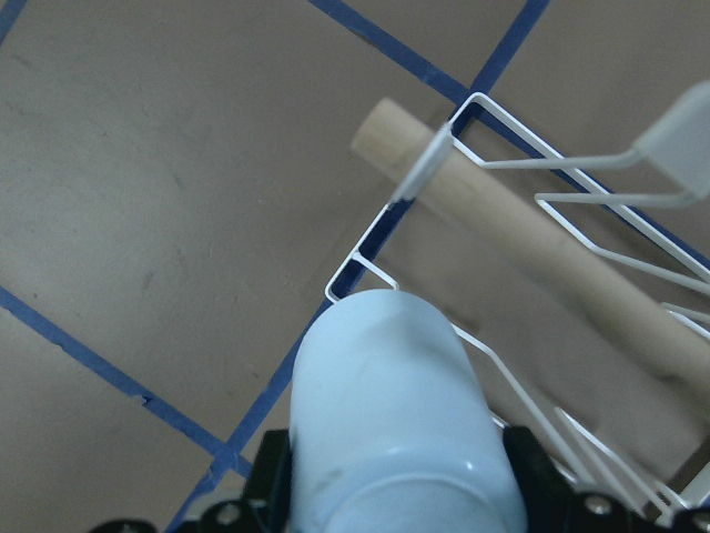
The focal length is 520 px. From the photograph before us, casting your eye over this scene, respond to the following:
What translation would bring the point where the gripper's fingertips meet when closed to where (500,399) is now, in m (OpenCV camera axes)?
(0.067, 0.015, 0.124)

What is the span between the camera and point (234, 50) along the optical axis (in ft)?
0.914

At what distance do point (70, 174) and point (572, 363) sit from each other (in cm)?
29.7

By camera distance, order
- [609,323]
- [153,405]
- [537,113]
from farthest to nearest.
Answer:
[153,405], [537,113], [609,323]

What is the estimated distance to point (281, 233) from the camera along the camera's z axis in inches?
11.21

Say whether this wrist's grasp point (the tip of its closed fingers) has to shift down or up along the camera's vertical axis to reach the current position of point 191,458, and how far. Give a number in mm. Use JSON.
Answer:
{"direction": "down", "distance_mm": 53}

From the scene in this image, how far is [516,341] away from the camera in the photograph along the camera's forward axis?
28.2 centimetres

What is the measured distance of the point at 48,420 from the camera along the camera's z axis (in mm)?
301

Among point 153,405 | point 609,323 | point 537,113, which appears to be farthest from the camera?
point 153,405

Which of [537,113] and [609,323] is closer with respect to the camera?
[609,323]

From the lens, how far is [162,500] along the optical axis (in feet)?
0.987

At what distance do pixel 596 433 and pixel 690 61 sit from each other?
20.3 centimetres

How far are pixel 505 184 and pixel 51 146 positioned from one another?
251 mm

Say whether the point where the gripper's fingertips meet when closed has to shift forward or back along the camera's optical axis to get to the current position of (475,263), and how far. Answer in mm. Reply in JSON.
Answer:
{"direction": "forward", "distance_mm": 120}

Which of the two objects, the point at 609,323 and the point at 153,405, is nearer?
the point at 609,323

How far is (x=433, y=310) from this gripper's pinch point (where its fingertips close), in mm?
49

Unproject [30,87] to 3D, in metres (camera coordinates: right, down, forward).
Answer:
(-0.182, -0.100, 0.286)

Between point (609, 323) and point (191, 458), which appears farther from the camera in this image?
point (191, 458)

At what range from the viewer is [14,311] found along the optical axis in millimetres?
297

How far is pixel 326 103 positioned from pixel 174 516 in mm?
252

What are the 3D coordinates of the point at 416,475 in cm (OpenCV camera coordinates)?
(1.3, 4.5, 11.0)

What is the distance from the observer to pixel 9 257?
0.966 ft

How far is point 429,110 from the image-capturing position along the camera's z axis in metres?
0.275

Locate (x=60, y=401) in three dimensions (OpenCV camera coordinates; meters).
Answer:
(-0.173, 0.078, 0.300)

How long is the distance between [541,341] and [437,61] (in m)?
0.160

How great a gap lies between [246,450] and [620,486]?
0.209 meters

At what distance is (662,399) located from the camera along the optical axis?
0.280 meters
